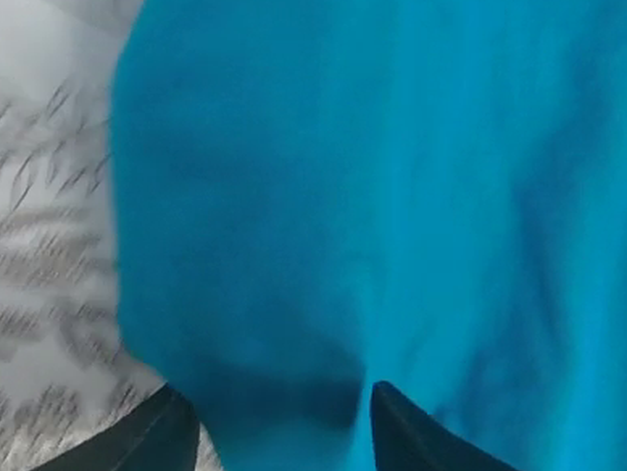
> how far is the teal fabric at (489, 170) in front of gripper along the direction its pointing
About 3.5 cm.
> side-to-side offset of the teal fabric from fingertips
4.7 cm to the right.
